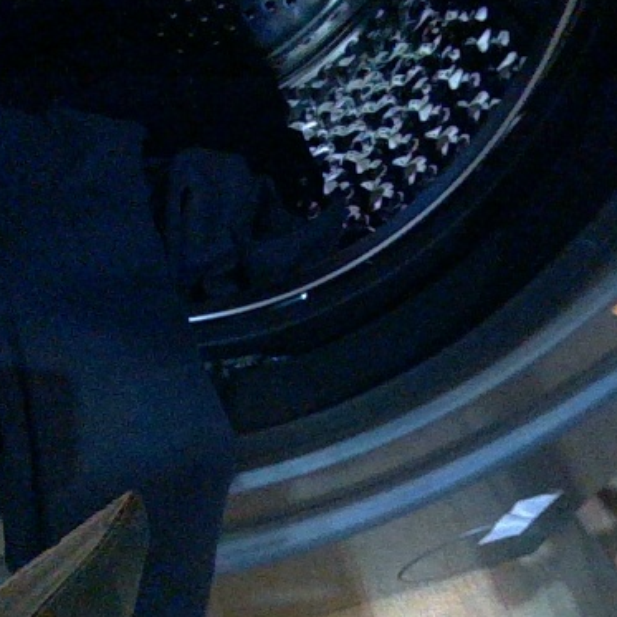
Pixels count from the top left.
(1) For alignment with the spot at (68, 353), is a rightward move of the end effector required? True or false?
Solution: False.
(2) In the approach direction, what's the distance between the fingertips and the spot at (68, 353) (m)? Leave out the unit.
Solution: 0.159
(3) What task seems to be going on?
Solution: Dark laundry seems to be getting loaded into or taken out of a machine.
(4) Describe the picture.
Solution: A dim close-up shows dark fabric hanging at the round opening of a shiny metal drum, with a gripper tip at the lower left and a lit floor at the bottom.
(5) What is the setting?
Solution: The opening of a washing machine or dryer
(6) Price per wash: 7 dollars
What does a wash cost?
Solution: 7 dollars
